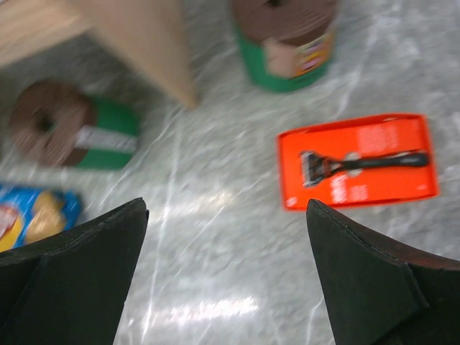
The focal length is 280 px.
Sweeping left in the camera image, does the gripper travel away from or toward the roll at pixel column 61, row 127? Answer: Toward.
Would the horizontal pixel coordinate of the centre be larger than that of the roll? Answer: Yes.
